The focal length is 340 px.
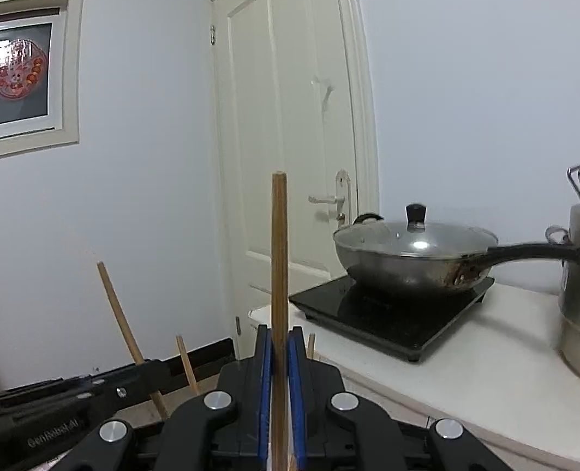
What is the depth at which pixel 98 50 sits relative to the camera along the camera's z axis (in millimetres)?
1235

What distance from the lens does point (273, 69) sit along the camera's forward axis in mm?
1206

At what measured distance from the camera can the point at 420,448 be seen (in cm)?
6.4

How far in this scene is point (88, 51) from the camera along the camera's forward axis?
47.45 inches

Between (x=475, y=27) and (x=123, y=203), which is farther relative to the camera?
(x=123, y=203)

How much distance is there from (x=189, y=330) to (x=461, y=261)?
1.551 meters

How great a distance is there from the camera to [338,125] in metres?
1.013

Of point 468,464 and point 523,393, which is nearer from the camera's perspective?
point 468,464

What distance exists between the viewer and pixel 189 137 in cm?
158.9

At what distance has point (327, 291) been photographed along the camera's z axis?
636 millimetres

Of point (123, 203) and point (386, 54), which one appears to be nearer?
point (386, 54)

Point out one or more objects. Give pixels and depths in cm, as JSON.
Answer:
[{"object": "white counter", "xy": [525, 387], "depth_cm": 33.1}, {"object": "lidded wok", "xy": [416, 257], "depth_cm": 47.3}, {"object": "cream door", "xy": [290, 115], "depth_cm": 118.1}, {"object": "black induction hob", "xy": [388, 311], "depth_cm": 53.0}]

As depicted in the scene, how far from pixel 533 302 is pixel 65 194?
1.693 metres

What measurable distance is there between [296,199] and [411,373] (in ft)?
2.930

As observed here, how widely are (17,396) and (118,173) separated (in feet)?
4.826

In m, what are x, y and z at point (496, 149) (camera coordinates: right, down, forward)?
(0.477, -0.204, 0.658)

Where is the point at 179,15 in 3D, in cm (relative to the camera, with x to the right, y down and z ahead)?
(-56.6, -117.5, 144.1)

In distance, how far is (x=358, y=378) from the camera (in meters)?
0.436
